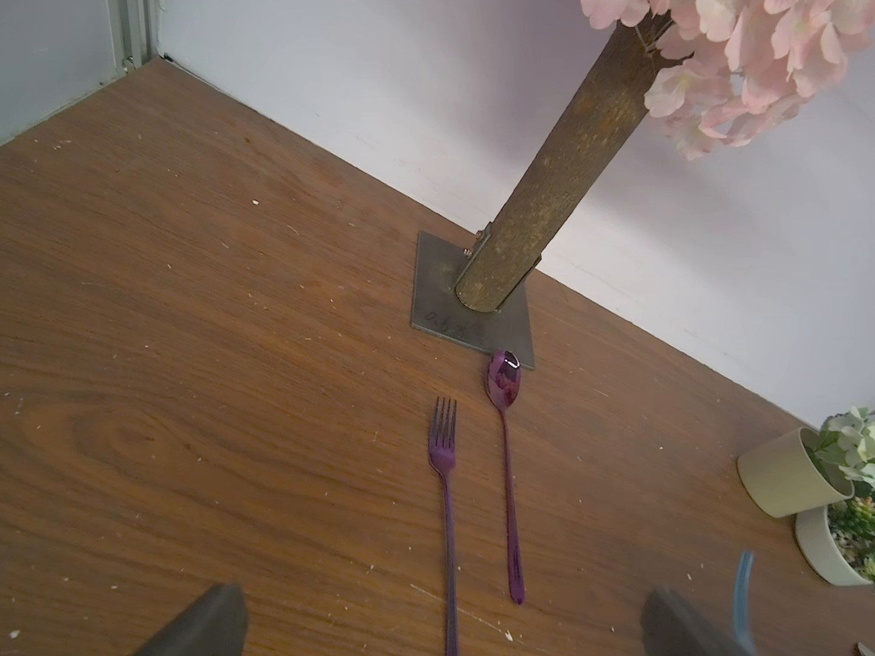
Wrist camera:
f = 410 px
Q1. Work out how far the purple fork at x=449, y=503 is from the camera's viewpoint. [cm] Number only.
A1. 33.2

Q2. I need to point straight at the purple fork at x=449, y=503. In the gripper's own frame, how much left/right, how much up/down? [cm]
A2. right by 0.7 / down by 15.7

